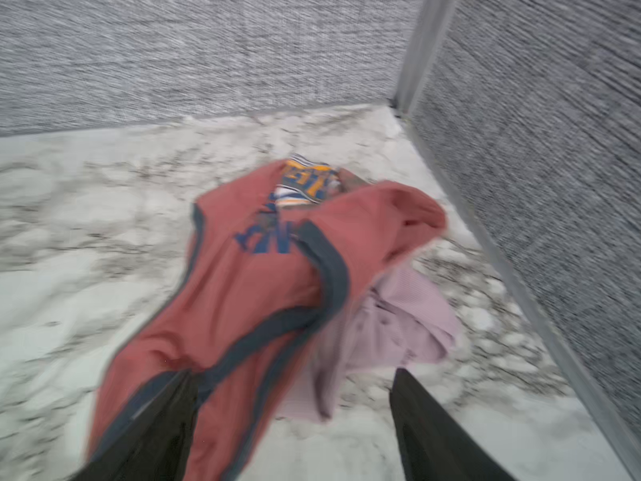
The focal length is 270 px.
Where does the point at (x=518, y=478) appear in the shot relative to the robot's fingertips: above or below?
below
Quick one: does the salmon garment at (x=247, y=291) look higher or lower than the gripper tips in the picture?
higher
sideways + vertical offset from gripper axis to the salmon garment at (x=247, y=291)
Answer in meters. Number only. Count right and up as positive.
(-0.034, -0.039)
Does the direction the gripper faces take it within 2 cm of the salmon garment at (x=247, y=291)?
no
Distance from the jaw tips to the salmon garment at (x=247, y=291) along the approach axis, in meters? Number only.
0.097
